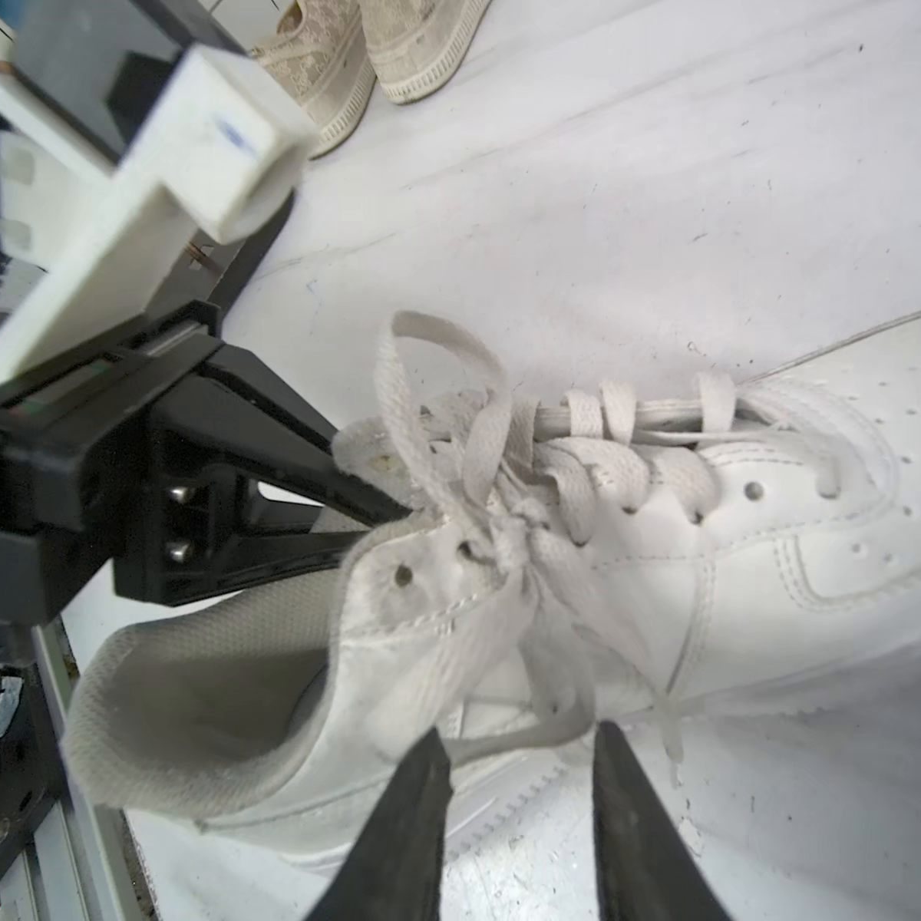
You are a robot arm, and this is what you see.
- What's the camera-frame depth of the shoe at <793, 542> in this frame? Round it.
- about 5 in
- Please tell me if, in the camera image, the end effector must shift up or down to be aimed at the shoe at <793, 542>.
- up
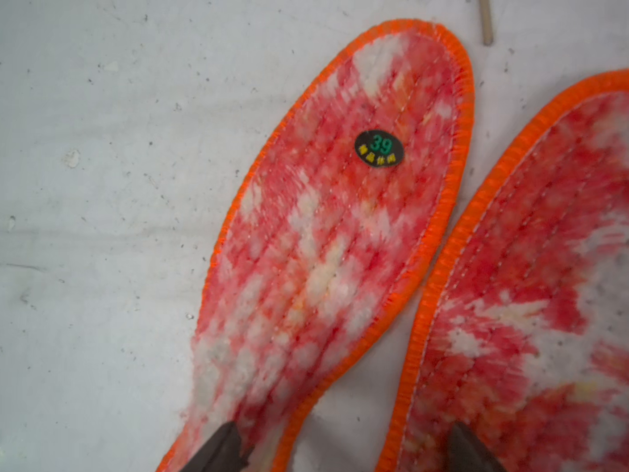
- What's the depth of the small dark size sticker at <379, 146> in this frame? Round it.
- about 4 in
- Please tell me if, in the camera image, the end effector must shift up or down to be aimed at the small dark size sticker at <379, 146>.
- up
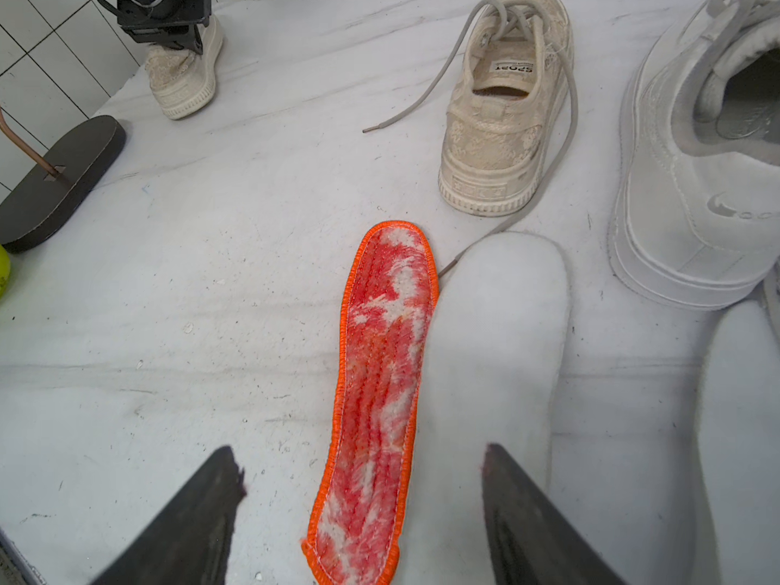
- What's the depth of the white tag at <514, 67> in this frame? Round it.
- about 12 in
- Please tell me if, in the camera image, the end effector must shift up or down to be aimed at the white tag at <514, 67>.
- up
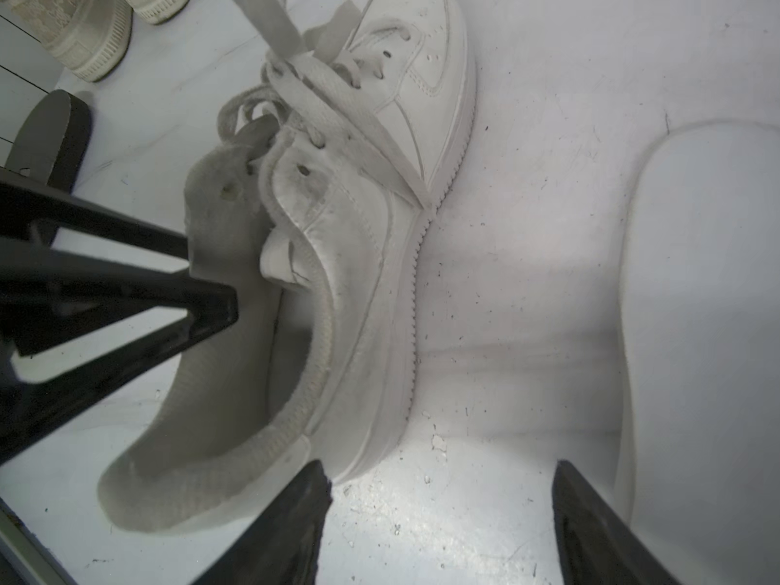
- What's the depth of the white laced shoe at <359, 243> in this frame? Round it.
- about 5 in
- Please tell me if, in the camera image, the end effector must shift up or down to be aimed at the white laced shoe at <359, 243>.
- up
